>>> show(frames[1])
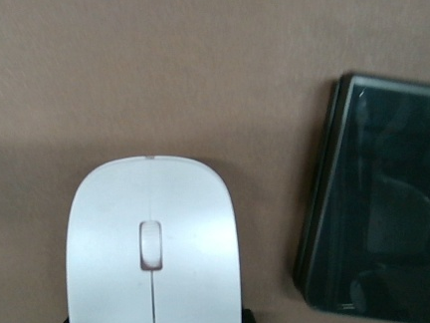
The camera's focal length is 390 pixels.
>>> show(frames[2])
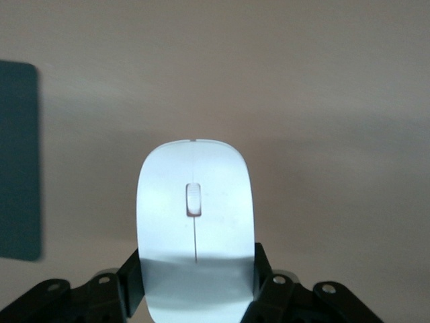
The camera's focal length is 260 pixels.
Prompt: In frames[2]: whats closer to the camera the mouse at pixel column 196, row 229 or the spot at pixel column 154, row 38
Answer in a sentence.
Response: For the mouse at pixel column 196, row 229 versus the spot at pixel column 154, row 38, closer to the camera is the mouse at pixel column 196, row 229.

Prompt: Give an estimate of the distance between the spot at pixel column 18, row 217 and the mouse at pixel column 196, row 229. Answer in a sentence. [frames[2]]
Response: The estimated distance from the mouse at pixel column 196, row 229 to the spot at pixel column 18, row 217 is 25.4 centimeters.

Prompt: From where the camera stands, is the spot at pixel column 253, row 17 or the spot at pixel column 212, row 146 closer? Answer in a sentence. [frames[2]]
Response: Measured from the camera, the closer of the spot at pixel column 253, row 17 and the spot at pixel column 212, row 146 is the spot at pixel column 212, row 146.

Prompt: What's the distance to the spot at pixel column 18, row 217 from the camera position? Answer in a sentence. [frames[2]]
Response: The distance from the camera to the spot at pixel column 18, row 217 is 28.0 centimeters.

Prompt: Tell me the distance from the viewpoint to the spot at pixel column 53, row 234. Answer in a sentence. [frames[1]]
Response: The depth of the spot at pixel column 53, row 234 is 14.3 centimeters.

